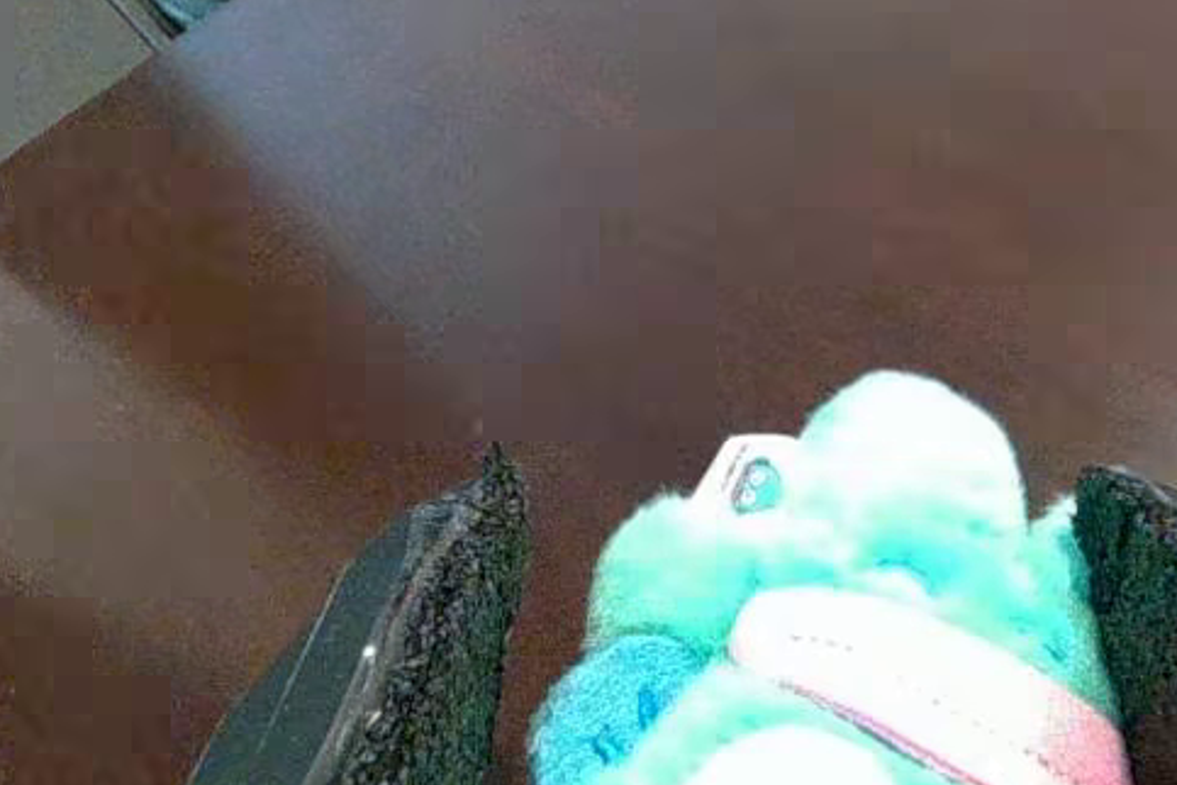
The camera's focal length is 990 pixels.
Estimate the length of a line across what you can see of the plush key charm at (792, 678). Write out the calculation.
Physical size ≈ 5.6 cm
Edge pixels: (561, 678), (1107, 678)
Size in the image = 1107 - 561 = 546 px
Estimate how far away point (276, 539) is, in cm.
17.0
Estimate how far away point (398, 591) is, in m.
0.08
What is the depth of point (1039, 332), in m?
0.15
